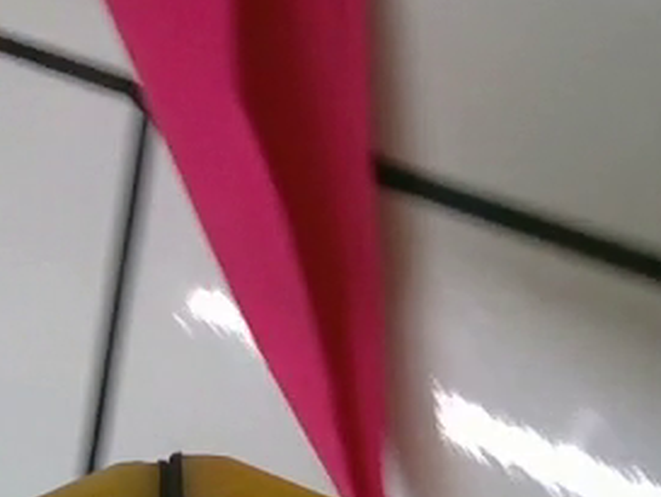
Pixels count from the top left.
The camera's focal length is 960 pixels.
Question: Which one's nearer, the spot at [625, 495] or the spot at [131, 158]?
Answer: spot at [625, 495]

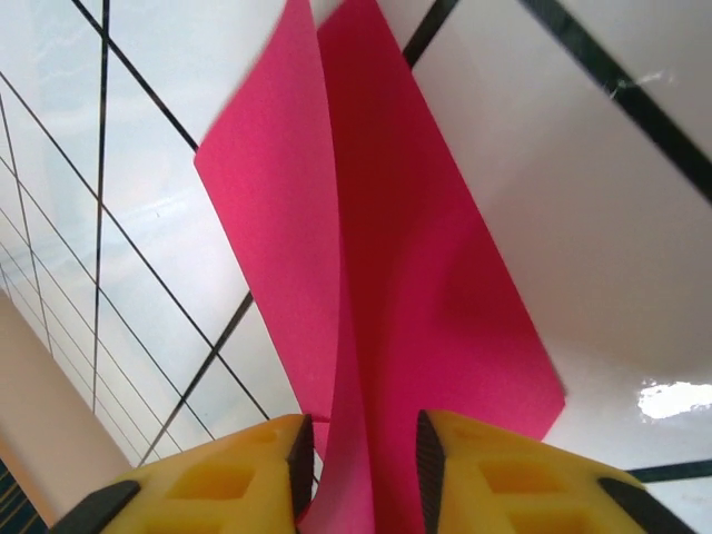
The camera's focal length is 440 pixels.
Question: Which one's nearer, the spot at [498, 421] or the spot at [76, 209]?
Answer: spot at [498, 421]

